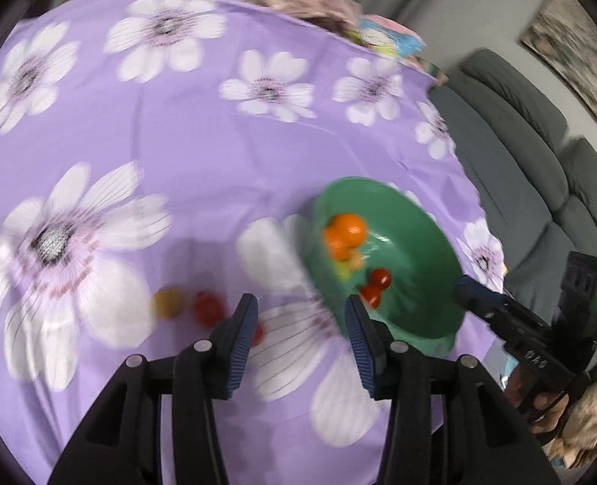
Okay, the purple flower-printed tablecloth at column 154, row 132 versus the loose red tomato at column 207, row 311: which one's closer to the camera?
The loose red tomato, by the look of it.

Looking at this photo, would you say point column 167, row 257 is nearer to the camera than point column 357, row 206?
yes

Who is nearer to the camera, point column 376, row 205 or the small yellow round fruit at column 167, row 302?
The small yellow round fruit at column 167, row 302 is closest.

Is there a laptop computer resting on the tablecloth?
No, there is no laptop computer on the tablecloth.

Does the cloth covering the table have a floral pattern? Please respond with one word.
Yes

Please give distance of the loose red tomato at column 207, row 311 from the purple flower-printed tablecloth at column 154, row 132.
Close to 27.1 centimetres.

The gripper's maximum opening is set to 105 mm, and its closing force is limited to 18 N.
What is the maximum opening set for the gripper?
105 mm

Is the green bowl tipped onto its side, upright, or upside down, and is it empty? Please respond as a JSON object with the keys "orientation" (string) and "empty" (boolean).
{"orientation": "upright", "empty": false}

